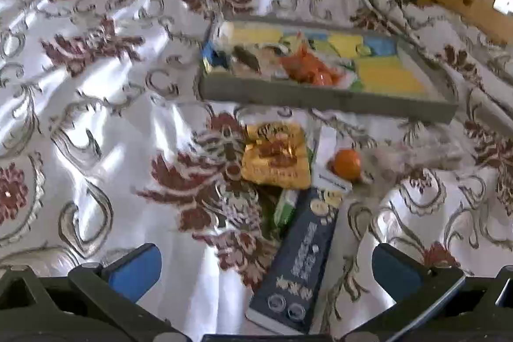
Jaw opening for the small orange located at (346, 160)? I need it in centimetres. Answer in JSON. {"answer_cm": 2.8}
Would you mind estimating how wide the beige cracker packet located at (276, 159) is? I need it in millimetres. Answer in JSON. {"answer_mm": 61}
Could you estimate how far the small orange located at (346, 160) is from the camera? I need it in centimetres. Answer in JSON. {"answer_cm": 31.8}
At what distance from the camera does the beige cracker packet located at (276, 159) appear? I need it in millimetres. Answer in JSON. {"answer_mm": 306}
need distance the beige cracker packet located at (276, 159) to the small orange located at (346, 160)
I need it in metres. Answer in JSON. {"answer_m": 0.071}
